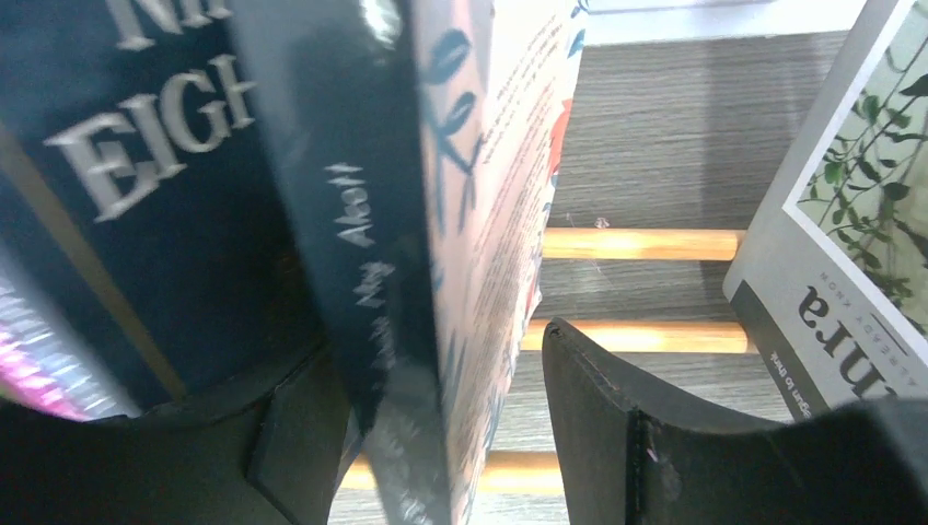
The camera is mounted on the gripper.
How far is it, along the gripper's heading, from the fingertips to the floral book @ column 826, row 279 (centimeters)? 2.8
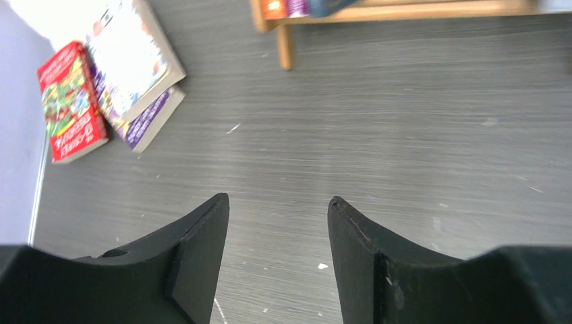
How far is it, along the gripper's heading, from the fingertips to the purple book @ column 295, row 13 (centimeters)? 24.2
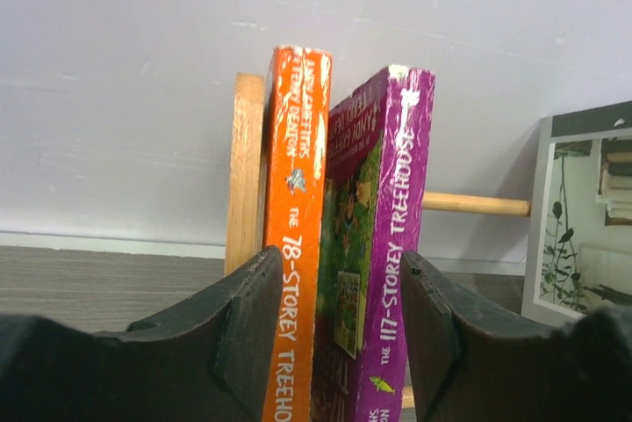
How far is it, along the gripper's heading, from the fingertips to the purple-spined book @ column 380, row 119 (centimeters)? 5.2
